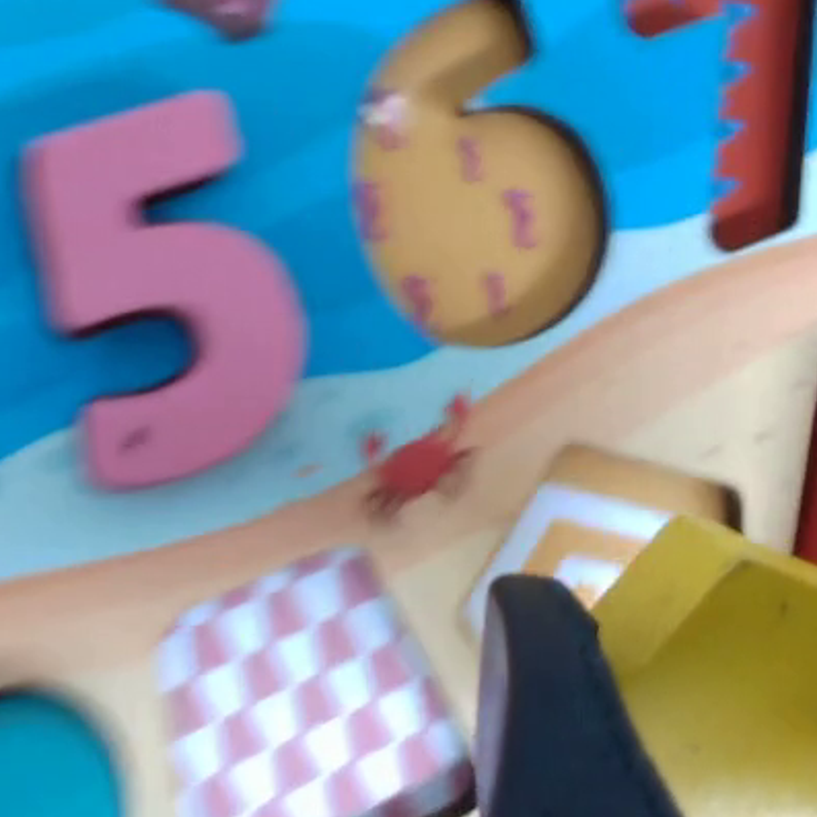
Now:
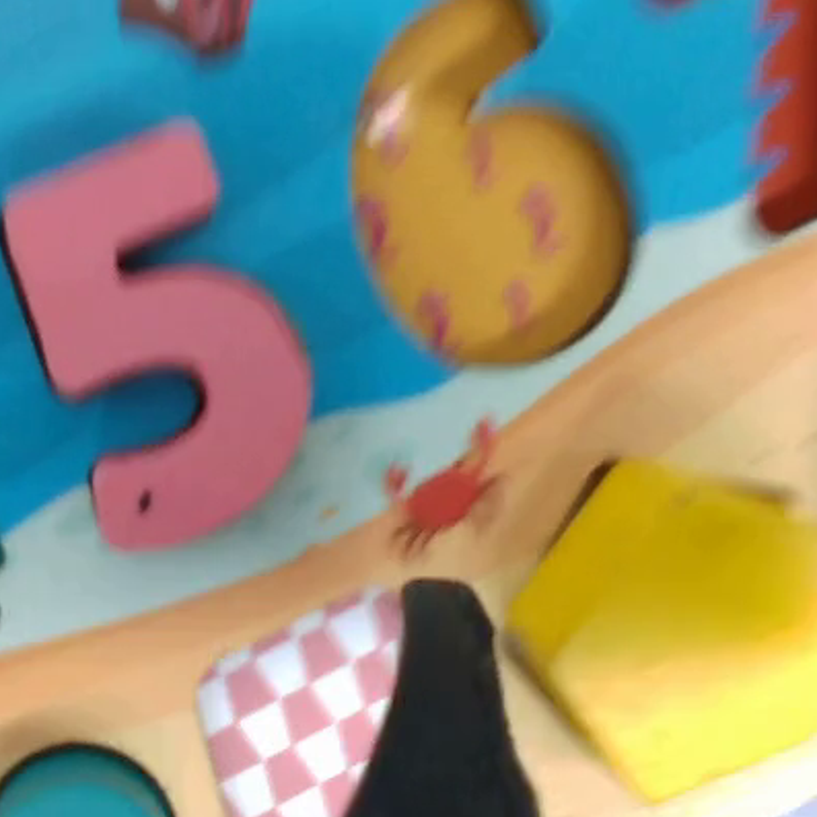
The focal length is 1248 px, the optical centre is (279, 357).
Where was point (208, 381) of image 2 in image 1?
[211, 328]
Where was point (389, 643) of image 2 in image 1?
[353, 607]
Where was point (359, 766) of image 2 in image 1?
[310, 733]
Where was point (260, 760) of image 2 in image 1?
[216, 719]
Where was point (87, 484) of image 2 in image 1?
[74, 423]
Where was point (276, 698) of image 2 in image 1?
[240, 655]
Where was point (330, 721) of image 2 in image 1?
[289, 683]
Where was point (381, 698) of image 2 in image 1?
[340, 664]
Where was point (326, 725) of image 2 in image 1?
[285, 687]
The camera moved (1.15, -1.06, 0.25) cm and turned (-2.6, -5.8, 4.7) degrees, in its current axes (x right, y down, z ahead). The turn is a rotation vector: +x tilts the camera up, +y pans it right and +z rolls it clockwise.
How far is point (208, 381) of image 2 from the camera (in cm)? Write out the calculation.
Same point in image 1: (211, 328)
Lens distortion: small
With the camera's turn undone = (211, 328) rotated by (2.6, 5.8, -4.7) degrees = (333, 272)
Disparity in x = 333 - 208 = 125 px
Pixels from centre = 333 - 279 = 54 px
Depth = (focal length * move right - pixels from centre * move ahead) / disparity = (1248 * 1.15 - 54 * 0.25) / 125 = (1435.2 - 13.5) / 125 = 1421.7 / 125 = 11.4 cm
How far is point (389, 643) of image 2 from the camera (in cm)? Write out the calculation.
Same point in image 1: (353, 607)
Lens distortion: small
With the camera's turn undone = (353, 607) rotated by (2.6, 5.8, -4.7) degrees = (498, 539)
Disparity in x = 498 - 389 = 109 px
Pixels from centre = 498 - 279 = 219 px
Depth = (focal length * move right - pixels from centre * move ahead) / disparity = (1248 * 1.15 - 219 * 0.25) / 109 = (1435.2 - 54.75) / 109 = 1380.45 / 109 = 12.7 cm
